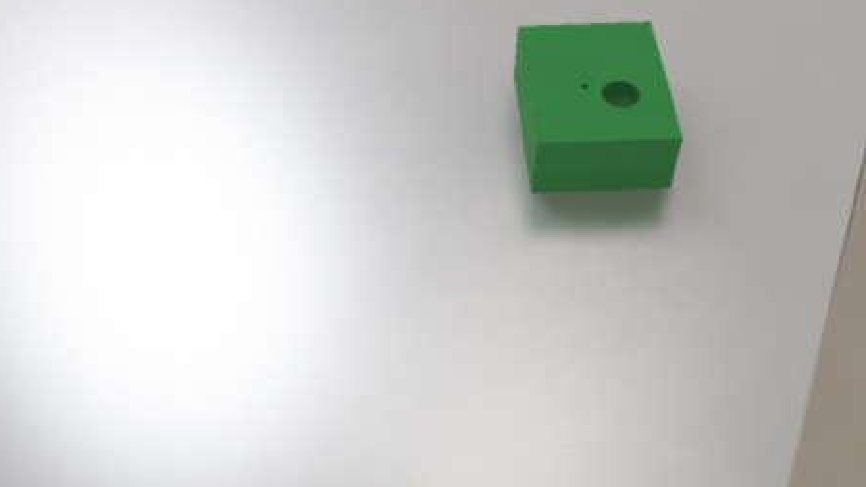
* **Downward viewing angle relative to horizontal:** 51 degrees
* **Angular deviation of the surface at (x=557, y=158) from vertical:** 0 degrees
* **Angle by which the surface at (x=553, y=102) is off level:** 0 degrees
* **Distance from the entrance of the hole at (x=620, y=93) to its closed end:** 12 mm
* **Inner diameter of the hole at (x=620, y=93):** 24 mm
